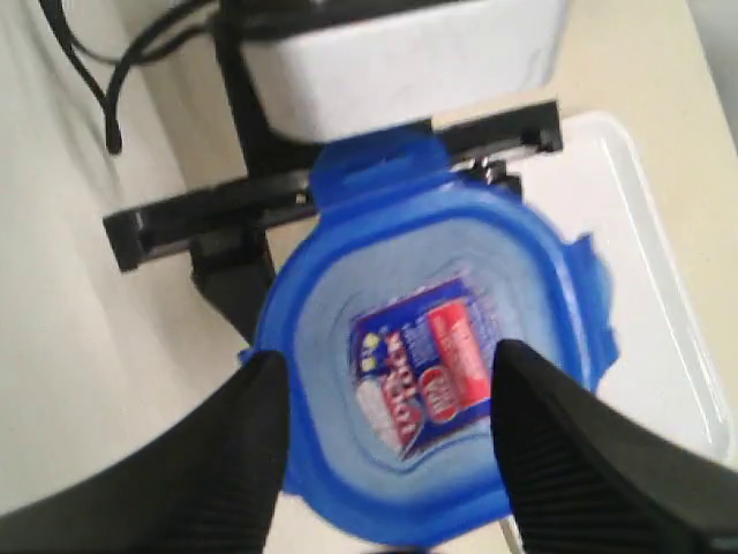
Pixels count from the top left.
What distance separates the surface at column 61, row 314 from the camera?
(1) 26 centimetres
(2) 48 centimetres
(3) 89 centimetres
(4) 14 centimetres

(1)

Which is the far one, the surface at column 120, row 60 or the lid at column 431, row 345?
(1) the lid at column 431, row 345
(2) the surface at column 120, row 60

(2)

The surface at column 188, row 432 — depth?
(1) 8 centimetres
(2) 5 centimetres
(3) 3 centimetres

(1)

